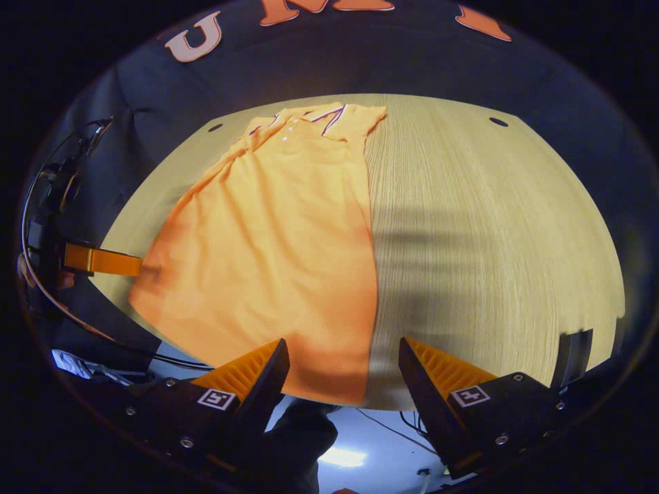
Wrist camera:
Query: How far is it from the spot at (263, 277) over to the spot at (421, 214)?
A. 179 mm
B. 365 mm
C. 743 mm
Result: A
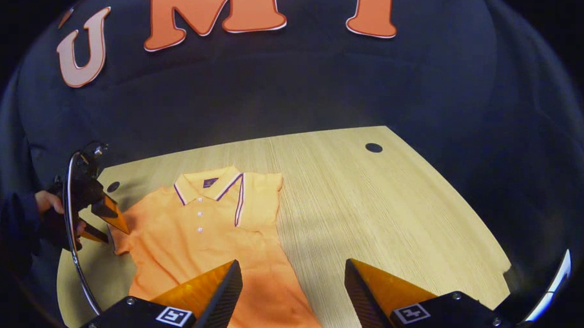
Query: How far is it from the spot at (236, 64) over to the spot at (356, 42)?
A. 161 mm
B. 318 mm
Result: B
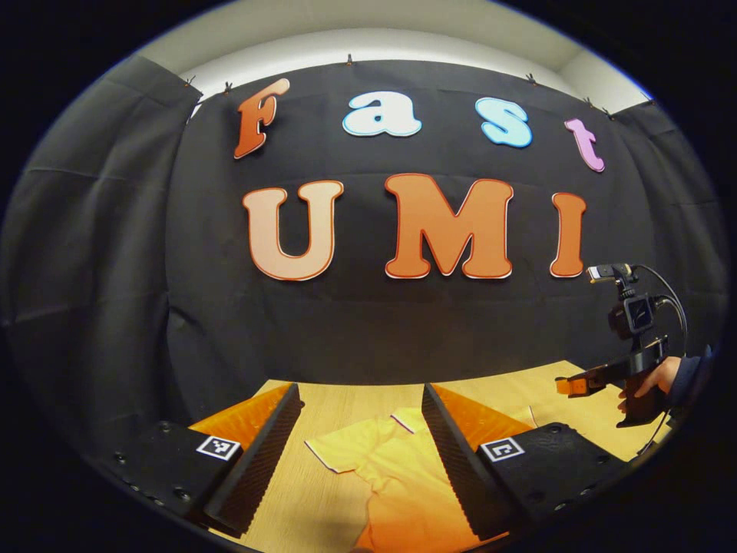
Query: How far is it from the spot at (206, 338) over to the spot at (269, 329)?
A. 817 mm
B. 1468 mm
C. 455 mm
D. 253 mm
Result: D
